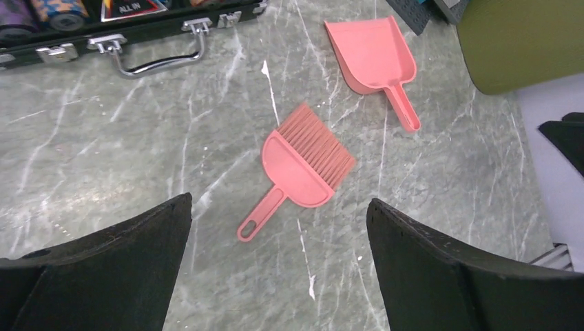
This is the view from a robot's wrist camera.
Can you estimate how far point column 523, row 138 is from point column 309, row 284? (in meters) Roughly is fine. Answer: around 0.60 m
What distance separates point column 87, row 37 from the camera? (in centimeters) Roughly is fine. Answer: around 28 cm
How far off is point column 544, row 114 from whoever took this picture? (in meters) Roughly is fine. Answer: around 0.65 m
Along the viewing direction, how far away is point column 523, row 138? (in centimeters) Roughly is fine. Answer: around 65 cm
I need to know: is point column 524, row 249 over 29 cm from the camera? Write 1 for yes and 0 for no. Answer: 1
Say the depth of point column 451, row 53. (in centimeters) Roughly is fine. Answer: around 58 cm
